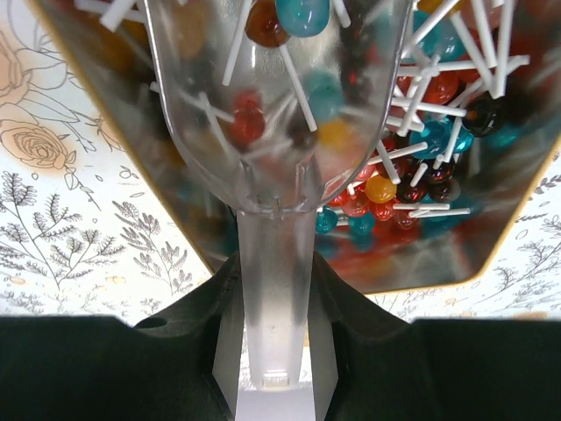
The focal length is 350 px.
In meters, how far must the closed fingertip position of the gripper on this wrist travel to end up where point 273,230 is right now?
0.046

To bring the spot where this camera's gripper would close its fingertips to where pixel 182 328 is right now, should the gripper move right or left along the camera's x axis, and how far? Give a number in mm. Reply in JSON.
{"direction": "left", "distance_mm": 18}

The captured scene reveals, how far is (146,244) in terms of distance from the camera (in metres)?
0.209

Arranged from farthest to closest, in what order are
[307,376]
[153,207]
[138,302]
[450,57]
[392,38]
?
1. [307,376]
2. [138,302]
3. [153,207]
4. [450,57]
5. [392,38]

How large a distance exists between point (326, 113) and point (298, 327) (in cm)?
7.8

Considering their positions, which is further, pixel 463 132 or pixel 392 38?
pixel 463 132

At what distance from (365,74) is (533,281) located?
0.266 m

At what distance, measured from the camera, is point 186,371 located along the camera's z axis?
5.2 centimetres

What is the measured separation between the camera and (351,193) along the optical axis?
163 millimetres

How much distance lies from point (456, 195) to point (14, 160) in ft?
0.660

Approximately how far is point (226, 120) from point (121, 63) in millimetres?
43

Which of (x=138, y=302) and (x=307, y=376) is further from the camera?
(x=307, y=376)

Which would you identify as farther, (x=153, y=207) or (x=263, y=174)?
(x=153, y=207)

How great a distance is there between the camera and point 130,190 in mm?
173

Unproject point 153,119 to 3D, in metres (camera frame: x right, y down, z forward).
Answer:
(-0.042, -0.031, 0.113)

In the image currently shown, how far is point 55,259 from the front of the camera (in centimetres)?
21.8

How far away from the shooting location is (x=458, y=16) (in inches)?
3.65

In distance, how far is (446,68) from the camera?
10.4 cm

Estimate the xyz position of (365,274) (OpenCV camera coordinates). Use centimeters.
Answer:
(4.3, 3.0, 17.5)

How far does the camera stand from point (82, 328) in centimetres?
3.4

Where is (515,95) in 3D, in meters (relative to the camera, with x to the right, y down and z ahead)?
(0.076, -0.039, 0.110)

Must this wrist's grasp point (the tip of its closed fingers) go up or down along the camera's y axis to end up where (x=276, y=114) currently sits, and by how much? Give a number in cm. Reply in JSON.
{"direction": "up", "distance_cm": 4.5}

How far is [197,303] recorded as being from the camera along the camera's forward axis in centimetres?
8.8

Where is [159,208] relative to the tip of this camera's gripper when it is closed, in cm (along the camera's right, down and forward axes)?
(-6.3, -2.2, 3.5)

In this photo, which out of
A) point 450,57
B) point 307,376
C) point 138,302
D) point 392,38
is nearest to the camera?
point 392,38

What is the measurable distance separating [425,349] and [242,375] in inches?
17.83
